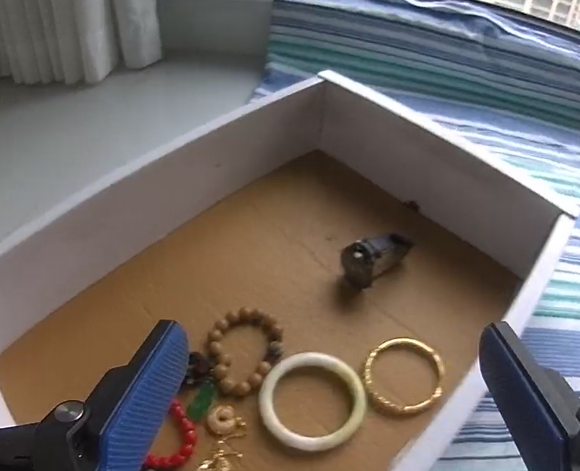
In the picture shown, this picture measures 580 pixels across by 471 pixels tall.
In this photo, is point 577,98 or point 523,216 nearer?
point 523,216

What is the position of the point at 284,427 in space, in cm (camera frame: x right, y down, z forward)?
(-0.6, 13.6, 27.2)

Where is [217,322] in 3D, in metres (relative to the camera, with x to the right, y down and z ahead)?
(-0.060, 0.071, 0.333)

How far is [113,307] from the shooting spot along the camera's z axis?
0.347 meters

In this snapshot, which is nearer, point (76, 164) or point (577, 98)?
point (76, 164)

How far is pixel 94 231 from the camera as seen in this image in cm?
33.3

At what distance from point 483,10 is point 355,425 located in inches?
25.39

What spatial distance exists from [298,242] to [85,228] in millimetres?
199

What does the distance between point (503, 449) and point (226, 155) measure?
36.6 cm

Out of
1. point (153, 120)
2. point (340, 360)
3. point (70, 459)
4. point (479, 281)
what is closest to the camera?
point (70, 459)

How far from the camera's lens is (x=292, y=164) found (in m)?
0.483

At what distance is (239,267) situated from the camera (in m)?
0.382

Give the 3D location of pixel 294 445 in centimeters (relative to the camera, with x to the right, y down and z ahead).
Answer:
(0.0, 14.7, 26.5)

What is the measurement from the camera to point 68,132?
0.548 m

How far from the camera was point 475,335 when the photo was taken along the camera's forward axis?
0.332 meters

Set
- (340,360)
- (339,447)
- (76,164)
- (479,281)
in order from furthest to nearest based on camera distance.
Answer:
(76,164) → (479,281) → (340,360) → (339,447)

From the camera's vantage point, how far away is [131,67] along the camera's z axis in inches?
26.71

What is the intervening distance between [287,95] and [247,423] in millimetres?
313

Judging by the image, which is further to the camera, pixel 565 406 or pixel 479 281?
pixel 479 281

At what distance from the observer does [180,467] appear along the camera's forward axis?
0.257 meters

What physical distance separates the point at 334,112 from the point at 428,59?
0.261 metres

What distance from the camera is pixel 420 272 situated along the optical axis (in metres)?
0.380

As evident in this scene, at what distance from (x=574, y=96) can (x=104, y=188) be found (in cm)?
71.3
